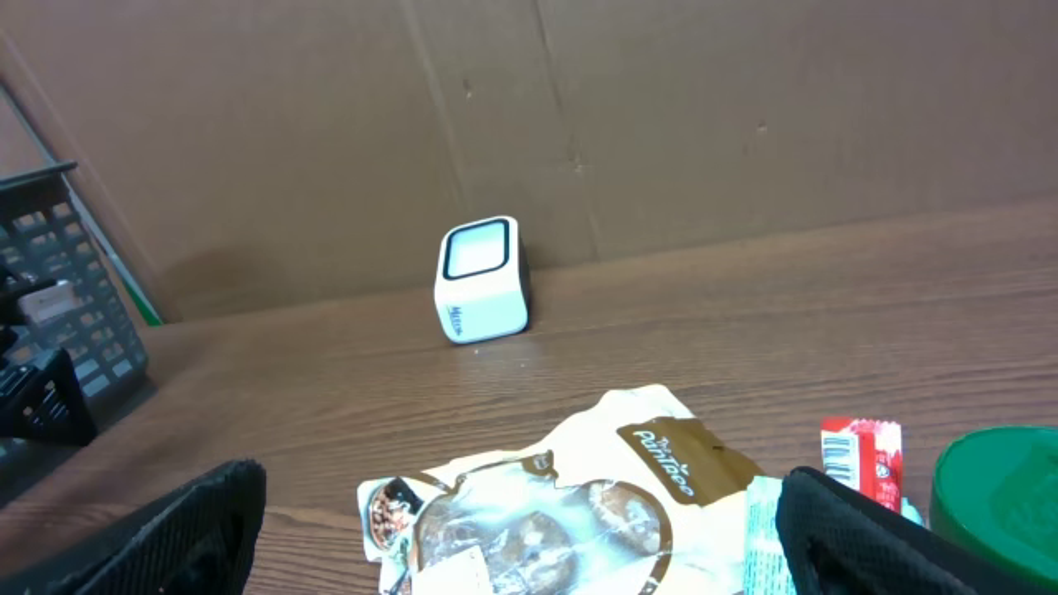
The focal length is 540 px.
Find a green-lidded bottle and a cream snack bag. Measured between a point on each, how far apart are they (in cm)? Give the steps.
Green-lidded bottle: pixel (994, 509), depth: about 16.8 cm
Cream snack bag: pixel (600, 511), depth: about 28.8 cm
Offset in the image plane: about 11.8 cm
Depth offset = 28.8 - 16.8 = 12.0 cm
Straight-line distance = sqrt(offset in the image plane^2 + depth offset^2) = sqrt(11.8^2 + 12.0^2) = 16.8 cm
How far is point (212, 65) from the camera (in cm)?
68.0
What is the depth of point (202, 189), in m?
0.79
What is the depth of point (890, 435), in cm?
24.5
